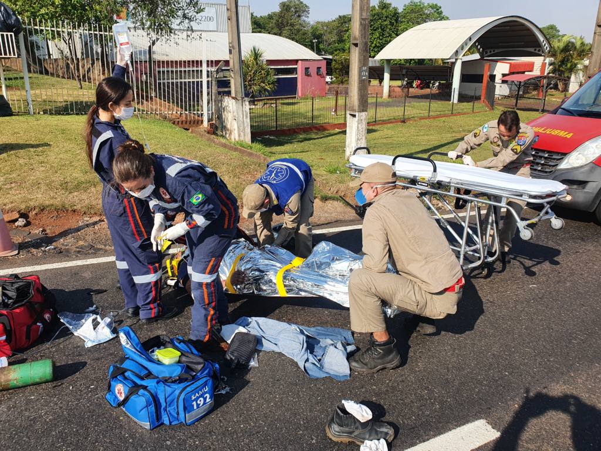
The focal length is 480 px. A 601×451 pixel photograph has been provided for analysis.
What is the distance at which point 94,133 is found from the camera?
3.79 m

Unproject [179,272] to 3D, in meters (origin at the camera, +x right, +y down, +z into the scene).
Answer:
(-1.16, 0.45, 4.64)

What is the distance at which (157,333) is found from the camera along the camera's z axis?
402 cm

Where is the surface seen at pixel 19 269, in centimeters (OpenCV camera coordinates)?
(-298, 46, 511)

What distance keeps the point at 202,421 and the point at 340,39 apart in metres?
82.5

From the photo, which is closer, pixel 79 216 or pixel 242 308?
pixel 242 308

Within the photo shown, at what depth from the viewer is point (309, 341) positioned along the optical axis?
386 centimetres

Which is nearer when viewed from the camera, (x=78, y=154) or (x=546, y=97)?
(x=78, y=154)

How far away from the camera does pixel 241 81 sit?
37.1 feet

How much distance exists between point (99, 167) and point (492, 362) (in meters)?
3.43

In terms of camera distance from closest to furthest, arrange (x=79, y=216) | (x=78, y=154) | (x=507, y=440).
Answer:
1. (x=507, y=440)
2. (x=79, y=216)
3. (x=78, y=154)

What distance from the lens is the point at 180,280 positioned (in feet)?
15.1

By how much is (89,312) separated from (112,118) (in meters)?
1.72

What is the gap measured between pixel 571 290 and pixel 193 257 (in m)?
3.82

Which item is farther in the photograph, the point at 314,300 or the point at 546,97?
the point at 546,97

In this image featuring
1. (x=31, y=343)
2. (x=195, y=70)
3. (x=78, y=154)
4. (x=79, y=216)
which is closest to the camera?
(x=31, y=343)

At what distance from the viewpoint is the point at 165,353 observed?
3.21m

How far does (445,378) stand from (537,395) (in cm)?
61

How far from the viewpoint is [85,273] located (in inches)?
199

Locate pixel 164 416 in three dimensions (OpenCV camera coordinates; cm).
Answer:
(-83, 117, 296)

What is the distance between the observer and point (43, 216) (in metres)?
6.46

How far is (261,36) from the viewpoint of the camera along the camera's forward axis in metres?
34.3

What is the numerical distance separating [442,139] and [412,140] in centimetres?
102
